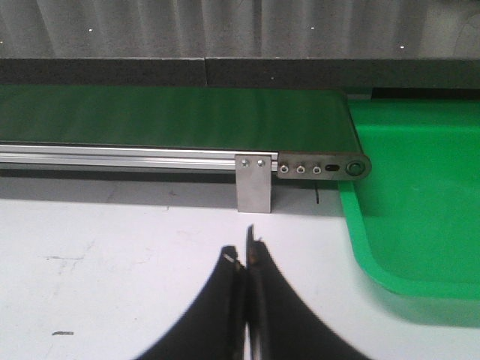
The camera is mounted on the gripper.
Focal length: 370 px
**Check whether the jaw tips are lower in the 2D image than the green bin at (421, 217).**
Yes.

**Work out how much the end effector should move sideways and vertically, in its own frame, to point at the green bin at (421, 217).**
Shift 17.0 cm to the right and 9.5 cm down.

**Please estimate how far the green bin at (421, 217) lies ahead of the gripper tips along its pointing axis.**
About 21.9 cm, forward only.

